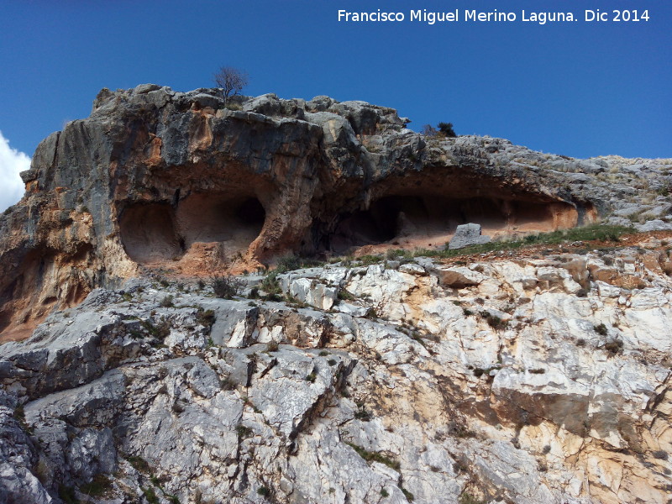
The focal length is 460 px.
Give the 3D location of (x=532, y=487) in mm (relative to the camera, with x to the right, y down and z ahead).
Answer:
(4097, 4900, 9539)

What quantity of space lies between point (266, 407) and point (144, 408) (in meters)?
2.58

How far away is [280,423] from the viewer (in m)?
9.80

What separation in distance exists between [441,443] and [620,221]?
12107mm

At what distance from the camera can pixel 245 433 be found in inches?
376

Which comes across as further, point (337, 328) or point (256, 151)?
point (256, 151)

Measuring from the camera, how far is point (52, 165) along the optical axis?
16594mm

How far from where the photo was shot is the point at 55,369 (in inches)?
376

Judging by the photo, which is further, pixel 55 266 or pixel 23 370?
pixel 55 266

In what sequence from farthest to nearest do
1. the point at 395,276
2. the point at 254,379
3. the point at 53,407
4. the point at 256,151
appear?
the point at 256,151
the point at 395,276
the point at 254,379
the point at 53,407

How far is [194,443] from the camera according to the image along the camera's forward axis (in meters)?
9.34

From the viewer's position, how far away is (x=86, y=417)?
9.04 meters

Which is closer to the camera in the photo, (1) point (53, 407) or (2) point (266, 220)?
(1) point (53, 407)

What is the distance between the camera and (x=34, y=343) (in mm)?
11609

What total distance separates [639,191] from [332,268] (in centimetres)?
1379

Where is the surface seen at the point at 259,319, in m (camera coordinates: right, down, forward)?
(-2.03, 1.81, 12.27)

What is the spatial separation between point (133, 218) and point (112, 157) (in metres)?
2.38

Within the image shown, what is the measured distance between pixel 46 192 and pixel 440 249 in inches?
590

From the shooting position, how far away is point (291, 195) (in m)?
17.4

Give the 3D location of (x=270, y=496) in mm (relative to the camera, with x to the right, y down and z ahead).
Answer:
(-1259, 4718, 8867)

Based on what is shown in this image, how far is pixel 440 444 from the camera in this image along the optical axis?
10227 millimetres

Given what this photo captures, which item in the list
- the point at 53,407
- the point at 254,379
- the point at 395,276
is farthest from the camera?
the point at 395,276

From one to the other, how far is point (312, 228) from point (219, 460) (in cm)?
1187
